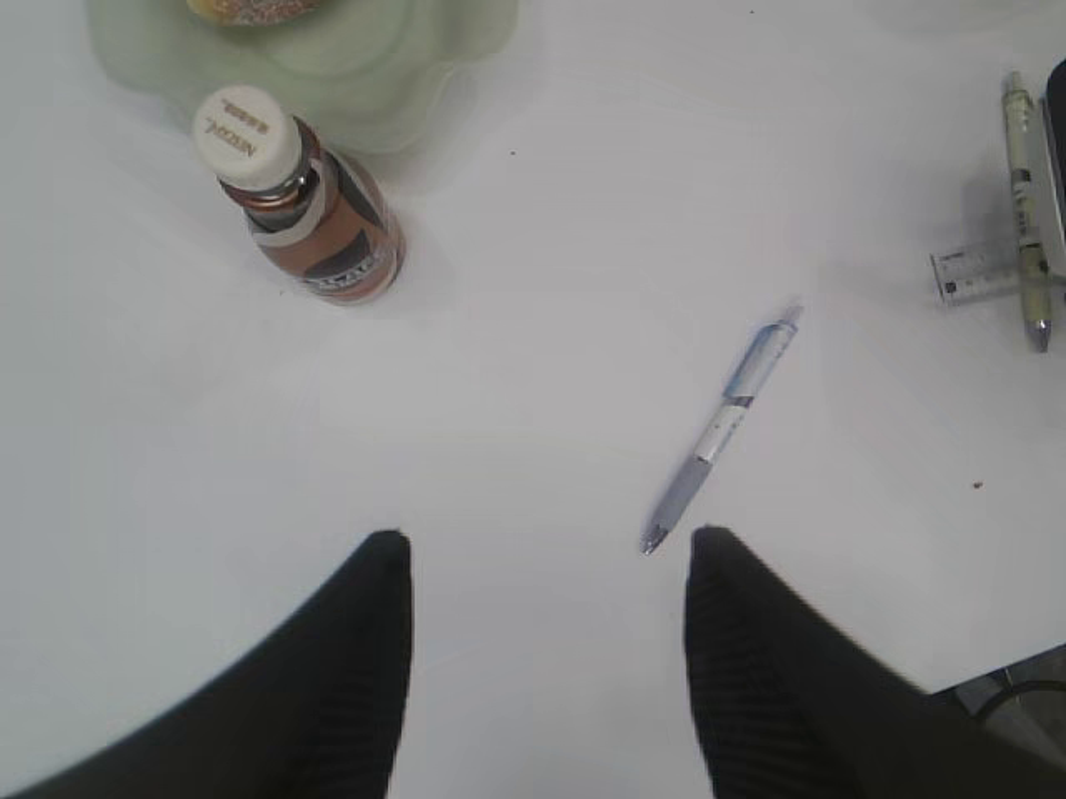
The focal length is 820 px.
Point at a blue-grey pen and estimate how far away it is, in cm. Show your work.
Position in the image: (772, 340)
Endpoints: (642, 549), (794, 304)
Apparent size = √((794 - 642)² + (549 - 304)²) = 288 px
Real size ≈ 14.9 cm
Depth = focal length · real size / apparent size = 820 · 14.9 / 288 = 42.4 cm
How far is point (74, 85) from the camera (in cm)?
44.2
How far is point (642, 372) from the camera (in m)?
0.426
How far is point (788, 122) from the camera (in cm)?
43.9
